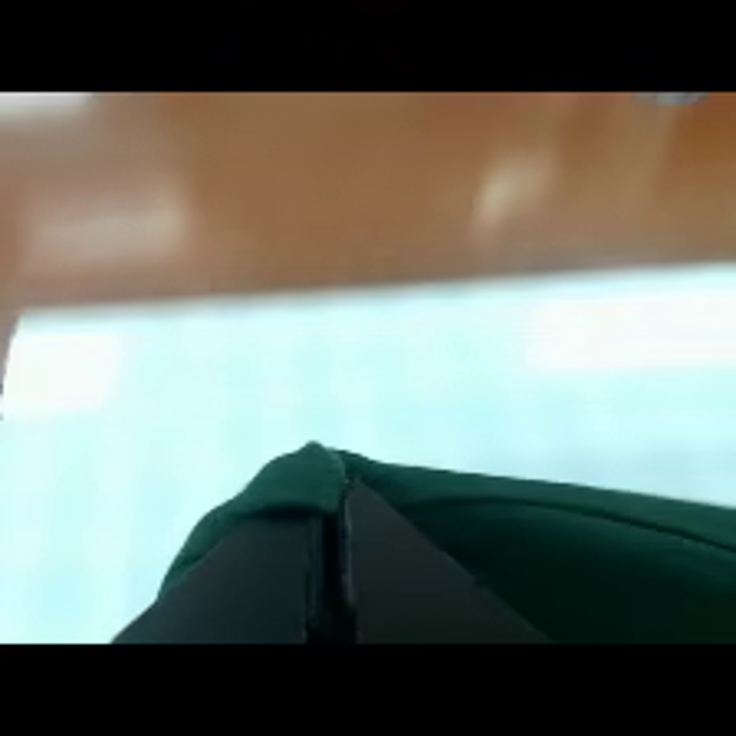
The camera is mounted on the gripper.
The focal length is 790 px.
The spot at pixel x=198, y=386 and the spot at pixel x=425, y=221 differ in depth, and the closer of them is the spot at pixel x=198, y=386.
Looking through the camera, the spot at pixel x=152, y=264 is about 889 mm away.
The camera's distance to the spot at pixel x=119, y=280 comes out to 876 mm.
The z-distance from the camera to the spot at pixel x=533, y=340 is 822 mm.
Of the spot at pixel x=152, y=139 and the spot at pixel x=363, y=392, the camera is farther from the spot at pixel x=152, y=139.
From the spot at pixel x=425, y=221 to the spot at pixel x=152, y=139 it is 358 mm.
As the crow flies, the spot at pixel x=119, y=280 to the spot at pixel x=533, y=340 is 454 mm.
